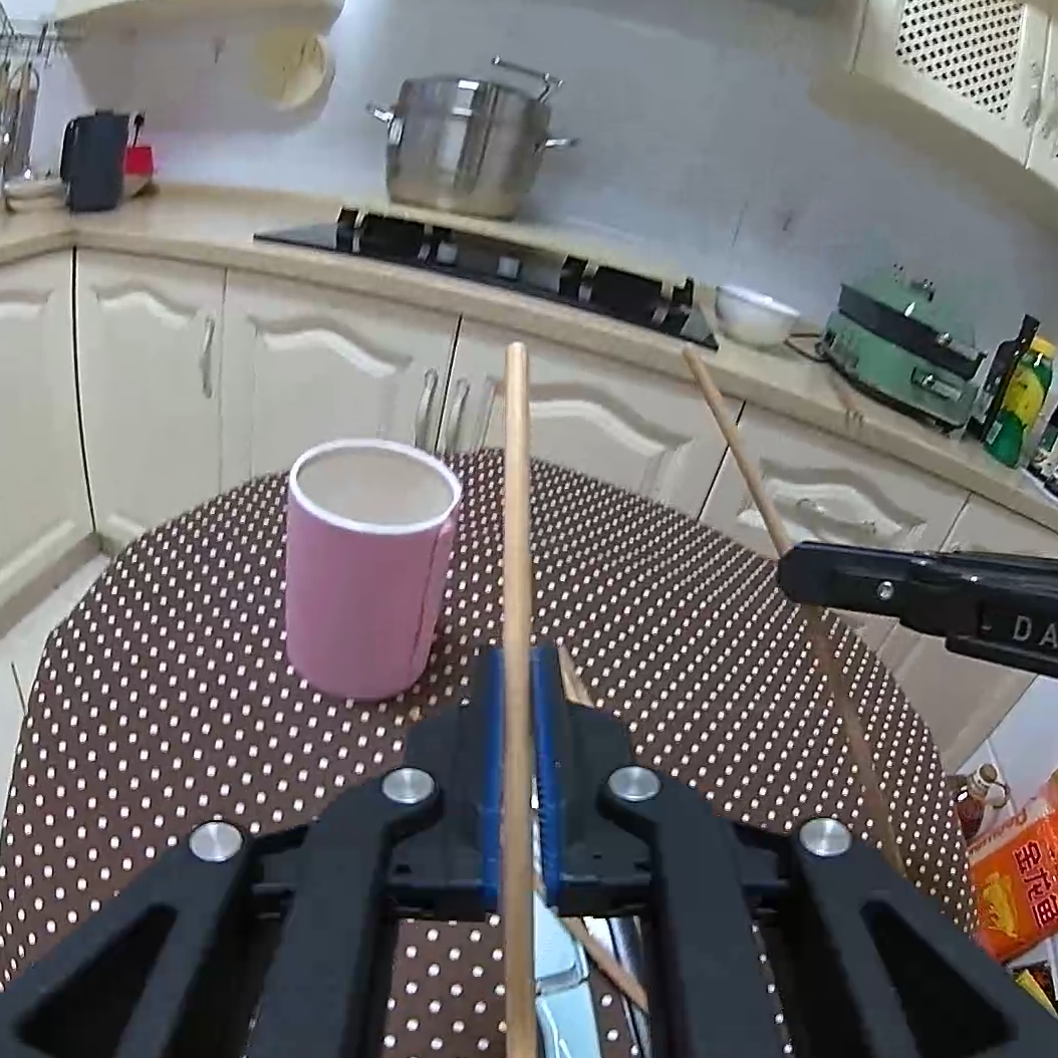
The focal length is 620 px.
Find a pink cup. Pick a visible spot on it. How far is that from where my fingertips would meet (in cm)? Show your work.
Where the fingertips would meet: pixel (509, 669), depth: about 13.1 cm
Pink cup: pixel (368, 574), depth: about 26.2 cm
Forward = object depth - fingertip depth = 26.2 - 13.1 = 13.1 cm
Right of the fingertips: about -6.1 cm
Down from the fingertips: about -0.6 cm
Distance = sqrt(forward^2 + right^2 + down^2) = sqrt(13.1^2 + (-6.1)^2 + (-0.6)^2) = 14.5 cm
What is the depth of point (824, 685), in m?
0.392
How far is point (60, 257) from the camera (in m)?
0.870
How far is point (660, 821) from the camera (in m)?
0.069
